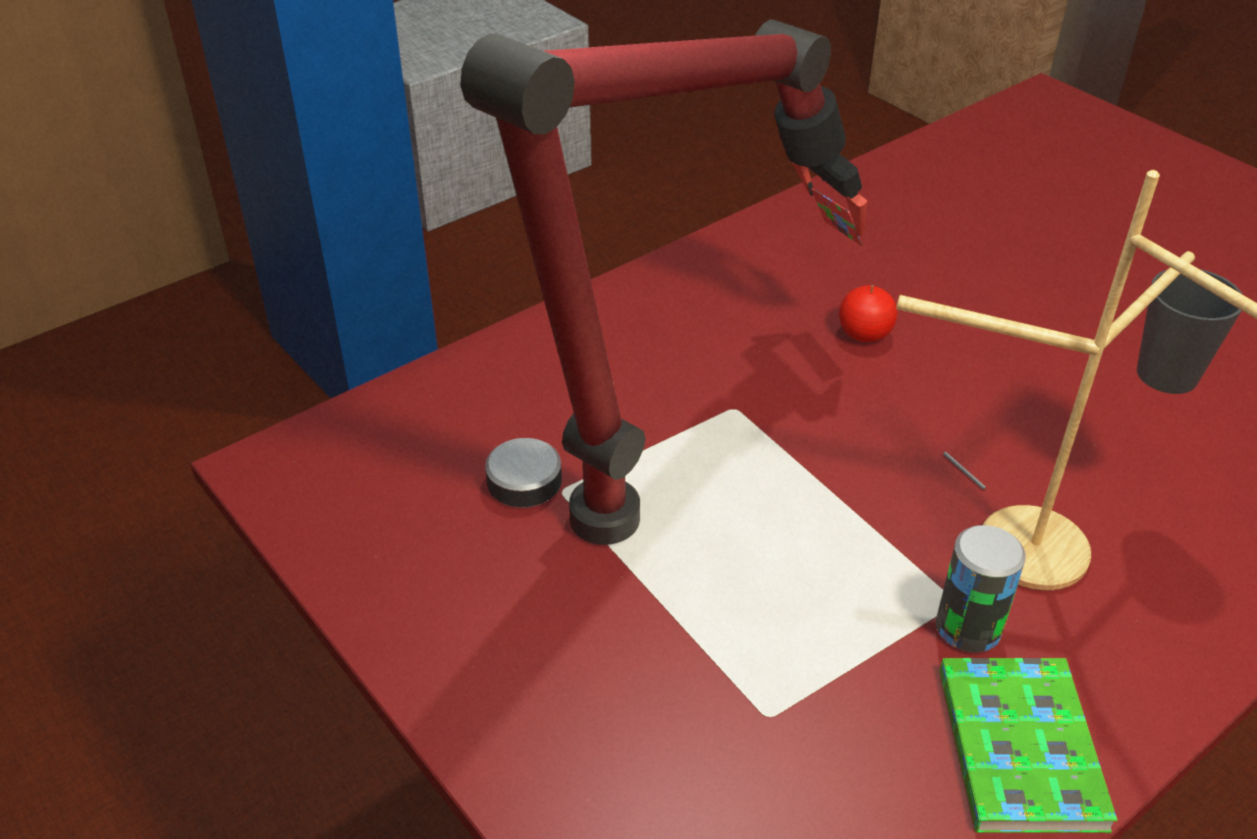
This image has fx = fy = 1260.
The depth of pixel (1131, 832) is 2.00 metres.
Pixel (156, 385) and the can at pixel (979, 587) are 2.15 metres apart.
The camera is separated from the can at pixel (979, 587) by 1.19 metres.
In this image, the depth of pixel (536, 482) is roughly 1.39 metres.
